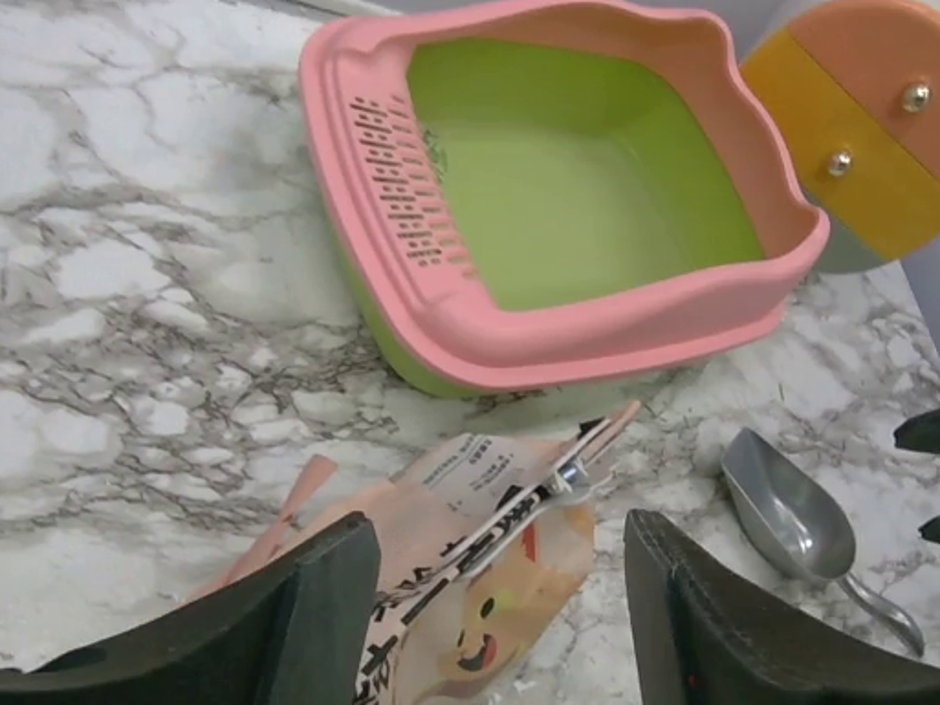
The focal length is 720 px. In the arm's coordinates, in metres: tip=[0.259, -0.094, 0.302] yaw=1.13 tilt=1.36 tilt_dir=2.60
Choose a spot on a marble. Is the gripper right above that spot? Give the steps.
Marble: at (154, 343)
Going straight down, the gripper lands at: (274, 688)
Gap right in the image ≈ -0.096 m
Gap up in the image ≈ 0.186 m
Image right, in the arm's axes = (cos(yaw), sin(yaw)) = (cos(1.13), sin(1.13)) = (0.427, 0.904)
Image up, in the arm's axes = (-sin(yaw), cos(yaw)) = (-0.904, 0.427)
Move = gap right · image right + gap up · image up = -0.096 · (0.427, 0.904) + 0.186 · (-0.904, 0.427) = (-0.209, -0.007) m
Target = tip + move = (0.259, -0.094) + (-0.209, -0.007) = (0.050, -0.101) m
Distance to move = √((-0.209)² + (-0.007)²) = 0.209 m
Lined up (within 0.02 m)? 0.209 ≥ 0.02, so no
